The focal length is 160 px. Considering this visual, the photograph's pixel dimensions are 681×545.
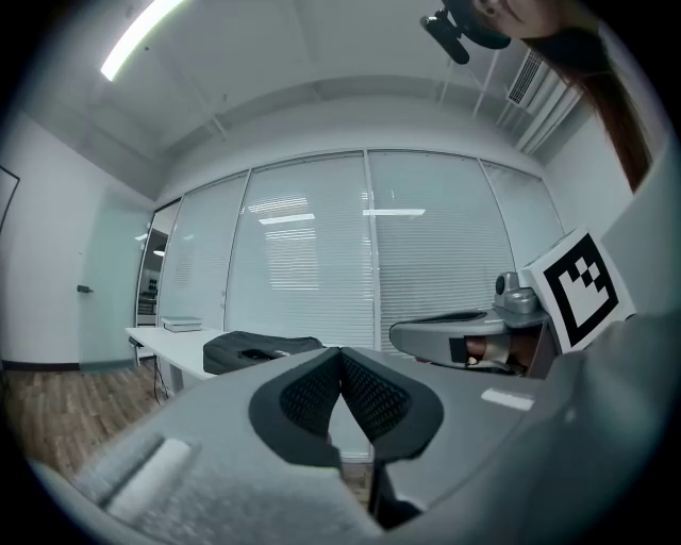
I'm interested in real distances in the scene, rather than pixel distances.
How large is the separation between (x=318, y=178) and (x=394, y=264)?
935mm

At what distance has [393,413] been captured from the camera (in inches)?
2.11

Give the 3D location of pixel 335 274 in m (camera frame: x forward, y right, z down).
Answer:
(1.033, -0.033, 0.026)

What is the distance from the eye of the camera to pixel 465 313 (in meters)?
0.140

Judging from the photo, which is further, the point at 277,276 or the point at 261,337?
the point at 277,276

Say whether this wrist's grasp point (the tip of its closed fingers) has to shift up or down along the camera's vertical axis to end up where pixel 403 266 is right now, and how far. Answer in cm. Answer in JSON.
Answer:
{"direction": "up", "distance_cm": 7.6}

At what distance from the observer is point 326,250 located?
1076mm

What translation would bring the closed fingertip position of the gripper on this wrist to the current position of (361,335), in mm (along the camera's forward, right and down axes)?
(821, 117, 348)

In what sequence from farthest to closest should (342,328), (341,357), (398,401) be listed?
(342,328) > (341,357) > (398,401)

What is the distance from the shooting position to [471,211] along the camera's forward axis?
40.43 inches

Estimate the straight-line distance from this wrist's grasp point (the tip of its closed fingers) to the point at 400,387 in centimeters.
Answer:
5.8

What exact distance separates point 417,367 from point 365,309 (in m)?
0.923

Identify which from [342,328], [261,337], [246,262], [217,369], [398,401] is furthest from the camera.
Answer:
[246,262]

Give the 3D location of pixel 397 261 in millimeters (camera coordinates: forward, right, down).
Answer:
(1004, 367, -57)

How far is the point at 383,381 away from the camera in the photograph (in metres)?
0.063

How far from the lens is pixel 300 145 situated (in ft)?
4.437

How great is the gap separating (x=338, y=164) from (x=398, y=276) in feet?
3.488

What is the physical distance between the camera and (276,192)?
4.106ft

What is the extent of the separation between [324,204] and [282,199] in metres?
0.372

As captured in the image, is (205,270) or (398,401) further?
(205,270)

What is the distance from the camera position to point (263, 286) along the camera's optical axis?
107.4 centimetres

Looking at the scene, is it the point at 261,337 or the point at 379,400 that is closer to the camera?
the point at 379,400

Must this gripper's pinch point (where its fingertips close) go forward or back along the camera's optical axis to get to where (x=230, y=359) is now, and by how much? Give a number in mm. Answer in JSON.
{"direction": "forward", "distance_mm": 292}

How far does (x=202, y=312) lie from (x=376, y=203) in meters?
1.658

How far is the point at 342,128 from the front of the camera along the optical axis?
4.441ft

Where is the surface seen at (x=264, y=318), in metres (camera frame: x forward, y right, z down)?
(1.024, -0.529, 0.338)

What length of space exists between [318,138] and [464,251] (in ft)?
5.474
